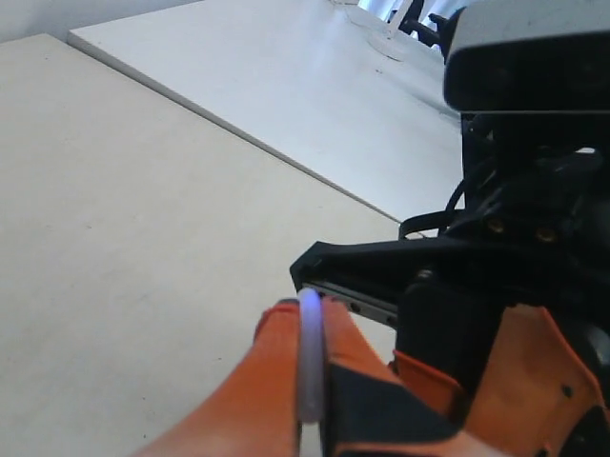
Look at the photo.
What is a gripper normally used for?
It is normally used for grasping and holding objects.
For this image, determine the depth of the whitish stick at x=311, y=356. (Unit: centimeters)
9.1 centimeters
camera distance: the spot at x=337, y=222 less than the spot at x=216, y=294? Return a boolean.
false
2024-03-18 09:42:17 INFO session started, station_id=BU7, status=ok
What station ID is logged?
The logged station ID is BU7.
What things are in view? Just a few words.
Black and orange gripper, pale stick, tabletop, white panel
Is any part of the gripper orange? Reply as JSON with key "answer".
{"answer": "yes"}
